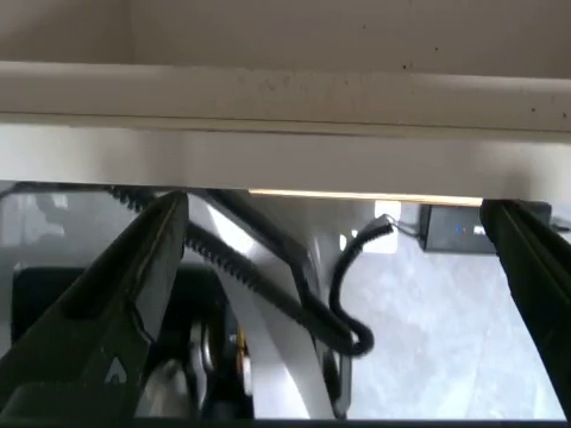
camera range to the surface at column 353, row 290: 64.4 centimeters.
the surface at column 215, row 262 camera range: 41.0 centimeters.
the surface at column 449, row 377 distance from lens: 68.6 centimeters.
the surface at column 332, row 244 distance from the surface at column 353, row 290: 8.9 centimeters.
